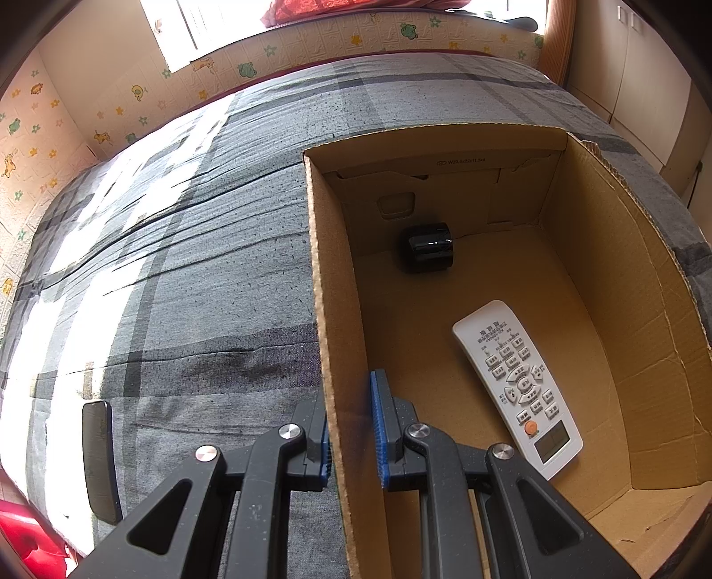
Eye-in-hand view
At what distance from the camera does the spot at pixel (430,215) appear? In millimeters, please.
213
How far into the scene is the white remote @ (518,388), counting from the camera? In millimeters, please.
149
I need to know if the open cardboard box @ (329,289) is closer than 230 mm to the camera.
Yes.
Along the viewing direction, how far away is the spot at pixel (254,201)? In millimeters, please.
316
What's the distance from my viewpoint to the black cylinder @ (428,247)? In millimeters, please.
201
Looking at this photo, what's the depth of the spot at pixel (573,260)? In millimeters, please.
187
